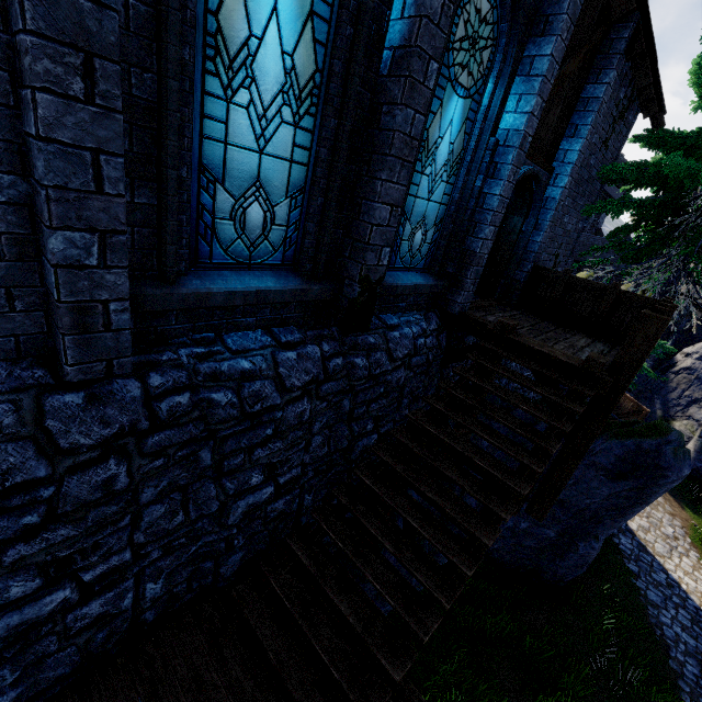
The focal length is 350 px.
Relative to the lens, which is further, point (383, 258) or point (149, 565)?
point (383, 258)

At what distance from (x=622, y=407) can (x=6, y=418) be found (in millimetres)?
24314

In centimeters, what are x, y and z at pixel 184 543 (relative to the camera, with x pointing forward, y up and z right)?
(383, -210, -181)

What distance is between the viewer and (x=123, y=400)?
9.48 ft

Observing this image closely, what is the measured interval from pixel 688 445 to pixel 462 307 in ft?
71.6

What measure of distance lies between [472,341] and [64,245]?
7933 millimetres

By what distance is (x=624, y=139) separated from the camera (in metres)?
10.7

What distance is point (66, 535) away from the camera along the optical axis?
2.83 meters

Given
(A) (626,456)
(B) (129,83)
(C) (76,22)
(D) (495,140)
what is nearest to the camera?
(C) (76,22)

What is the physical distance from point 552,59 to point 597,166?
639 centimetres

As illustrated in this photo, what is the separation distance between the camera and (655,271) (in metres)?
8.60

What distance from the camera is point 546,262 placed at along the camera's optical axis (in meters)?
10.7

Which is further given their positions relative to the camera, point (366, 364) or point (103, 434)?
point (366, 364)

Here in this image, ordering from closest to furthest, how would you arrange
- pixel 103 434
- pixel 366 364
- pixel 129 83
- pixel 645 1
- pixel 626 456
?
pixel 129 83, pixel 103 434, pixel 366 364, pixel 645 1, pixel 626 456

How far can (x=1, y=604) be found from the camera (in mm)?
2648

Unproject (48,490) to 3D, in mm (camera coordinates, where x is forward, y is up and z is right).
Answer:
(2598, -1035, -2236)

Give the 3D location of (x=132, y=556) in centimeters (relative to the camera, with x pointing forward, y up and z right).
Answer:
(342, -200, -213)

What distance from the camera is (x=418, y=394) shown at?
6.71 metres

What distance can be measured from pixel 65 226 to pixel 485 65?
18.7ft

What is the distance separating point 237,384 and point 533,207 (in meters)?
7.72

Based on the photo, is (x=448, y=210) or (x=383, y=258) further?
(x=448, y=210)

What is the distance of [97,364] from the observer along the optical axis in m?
2.70

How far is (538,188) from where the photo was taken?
7.54 m
